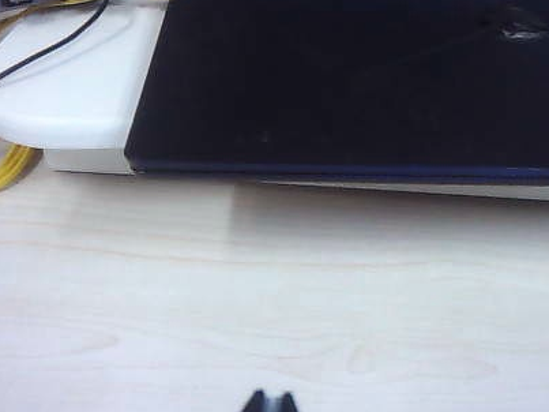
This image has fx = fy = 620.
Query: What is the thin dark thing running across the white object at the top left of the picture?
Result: A black cable
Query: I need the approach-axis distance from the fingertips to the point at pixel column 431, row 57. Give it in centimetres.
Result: 21.2 centimeters
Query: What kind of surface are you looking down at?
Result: A pale, wood-grain surface
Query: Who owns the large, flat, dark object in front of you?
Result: I can't tell from the photo
